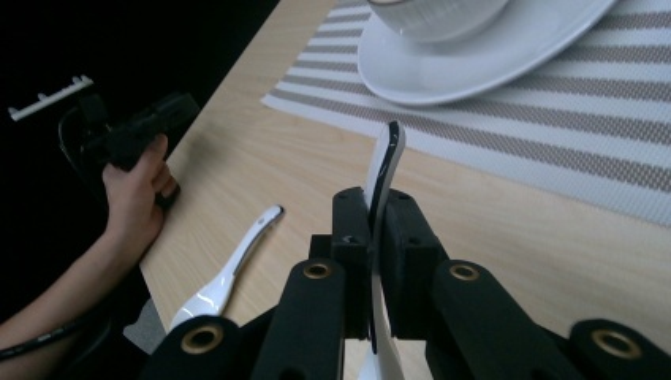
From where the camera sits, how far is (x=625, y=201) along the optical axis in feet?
0.51

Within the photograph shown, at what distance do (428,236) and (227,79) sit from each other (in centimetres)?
54.2

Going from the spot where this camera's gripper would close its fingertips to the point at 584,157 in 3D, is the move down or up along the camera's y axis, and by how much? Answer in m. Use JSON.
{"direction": "up", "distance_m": 0.023}

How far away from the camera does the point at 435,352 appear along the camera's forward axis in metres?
0.07

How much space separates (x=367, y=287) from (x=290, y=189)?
0.24 metres

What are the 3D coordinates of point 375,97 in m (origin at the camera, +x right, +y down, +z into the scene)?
(0.035, -0.080, 0.297)

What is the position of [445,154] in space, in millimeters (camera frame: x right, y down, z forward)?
(72, -23, 225)

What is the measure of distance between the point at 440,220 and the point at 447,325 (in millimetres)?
149

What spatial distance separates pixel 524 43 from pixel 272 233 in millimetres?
232

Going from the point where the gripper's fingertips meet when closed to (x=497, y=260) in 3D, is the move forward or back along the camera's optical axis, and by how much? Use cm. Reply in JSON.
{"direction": "forward", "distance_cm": 6.3}

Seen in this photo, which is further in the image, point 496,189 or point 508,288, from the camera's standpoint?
point 496,189

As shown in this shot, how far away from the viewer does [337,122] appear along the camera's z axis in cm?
31.3

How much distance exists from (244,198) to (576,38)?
29.2 centimetres

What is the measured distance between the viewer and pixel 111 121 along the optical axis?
0.39 metres

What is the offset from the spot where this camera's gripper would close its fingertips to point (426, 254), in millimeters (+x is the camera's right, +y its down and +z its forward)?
(10, 7, -40)

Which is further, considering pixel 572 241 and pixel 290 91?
pixel 290 91

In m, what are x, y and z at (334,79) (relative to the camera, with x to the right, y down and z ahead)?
(0.000, -0.112, 0.351)

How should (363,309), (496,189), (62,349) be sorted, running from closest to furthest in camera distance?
(363,309)
(496,189)
(62,349)

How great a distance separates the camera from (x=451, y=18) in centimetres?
21.4

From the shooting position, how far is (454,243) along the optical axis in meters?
0.19

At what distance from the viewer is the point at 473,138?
21.8cm

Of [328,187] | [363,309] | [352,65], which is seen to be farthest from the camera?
[352,65]

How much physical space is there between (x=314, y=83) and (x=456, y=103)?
0.18 metres

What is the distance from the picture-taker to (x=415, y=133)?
0.25 metres

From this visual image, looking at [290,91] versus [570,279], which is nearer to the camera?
[570,279]

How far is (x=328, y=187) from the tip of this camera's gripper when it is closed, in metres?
0.17

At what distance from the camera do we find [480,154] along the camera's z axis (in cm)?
21.0
